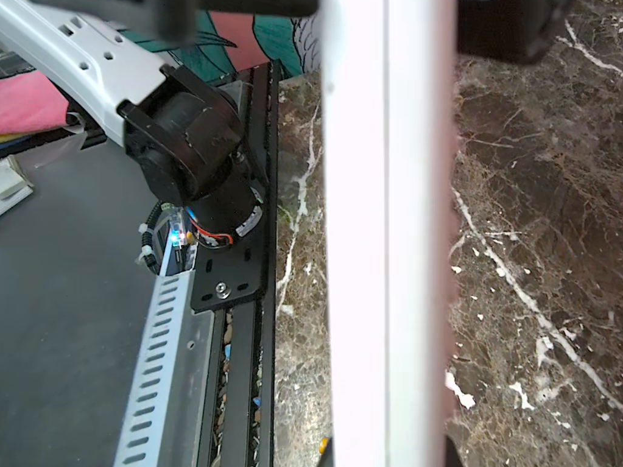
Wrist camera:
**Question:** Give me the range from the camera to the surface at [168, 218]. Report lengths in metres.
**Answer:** It's about 0.494 m away.

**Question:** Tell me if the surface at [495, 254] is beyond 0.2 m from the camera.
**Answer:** yes

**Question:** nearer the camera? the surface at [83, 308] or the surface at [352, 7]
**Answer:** Pretty sure it's the surface at [352, 7].

